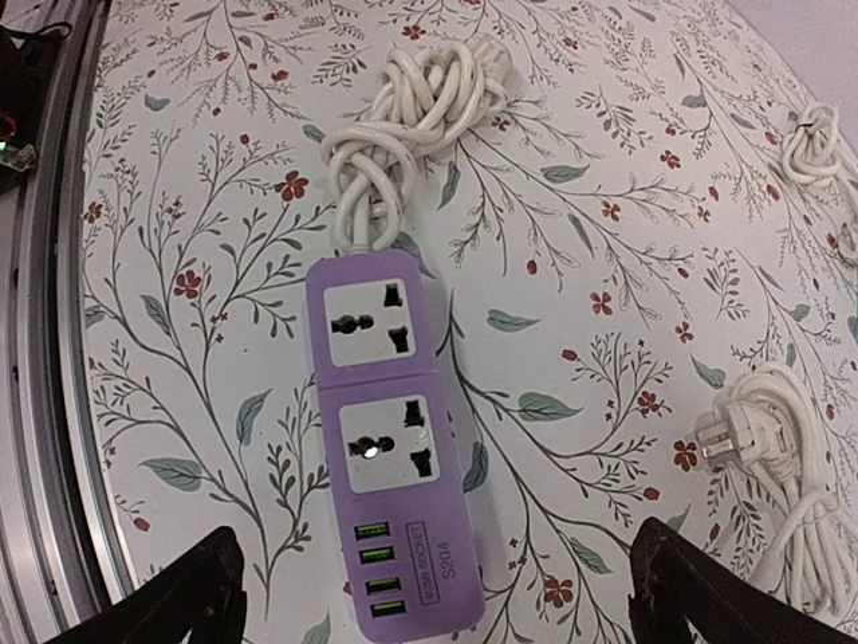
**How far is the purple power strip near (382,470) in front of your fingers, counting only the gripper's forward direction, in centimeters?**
6.3 cm

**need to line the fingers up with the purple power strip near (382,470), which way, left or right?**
left

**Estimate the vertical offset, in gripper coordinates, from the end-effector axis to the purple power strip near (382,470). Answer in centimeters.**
down 3.3 cm

